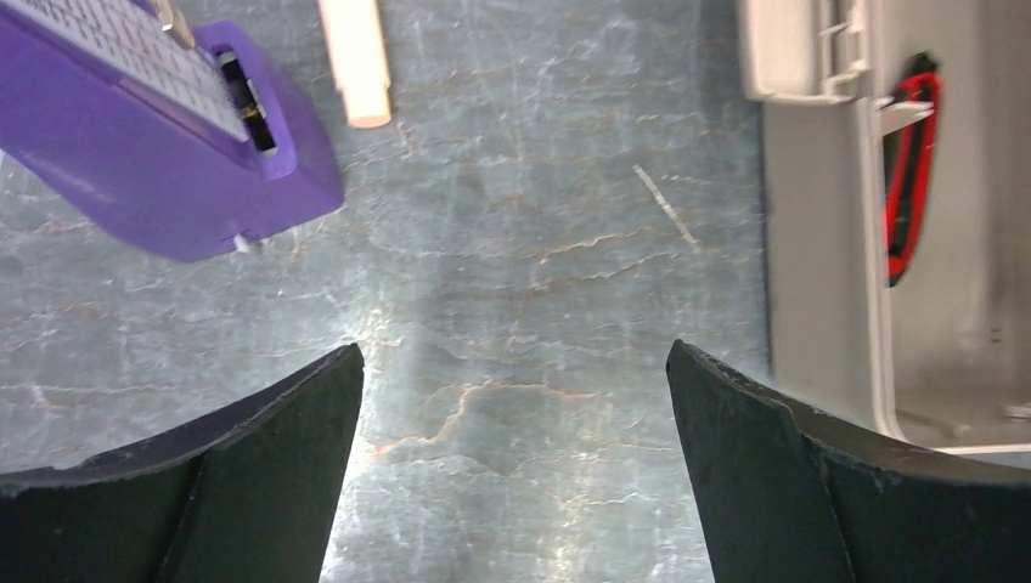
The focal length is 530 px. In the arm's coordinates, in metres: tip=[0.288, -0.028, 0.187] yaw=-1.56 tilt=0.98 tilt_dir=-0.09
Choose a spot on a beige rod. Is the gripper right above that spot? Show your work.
Beige rod: pixel (353, 29)
Going straight down, the gripper lands at: (480, 351)
Offset right in the image: about -0.072 m
Offset up in the image: about 0.178 m
Image right, in the arm's axes = (cos(yaw), sin(yaw)) = (cos(-1.56), sin(-1.56)) = (0.011, -1.000)
Image up, in the arm's axes = (-sin(yaw), cos(yaw)) = (1.000, 0.011)
Move = offset right * image right + offset up * image up = -0.072 * (0.011, -1.000) + 0.178 * (1.000, 0.011) = (0.177, 0.074) m
New position = tip + move = (0.288, -0.028) + (0.177, 0.074) = (0.465, 0.046) m
Length of the move = sqrt(0.177^2 + 0.074^2) = 0.192 m
Lined up (within 0.02 m)? 0.192 >= 0.02, so no
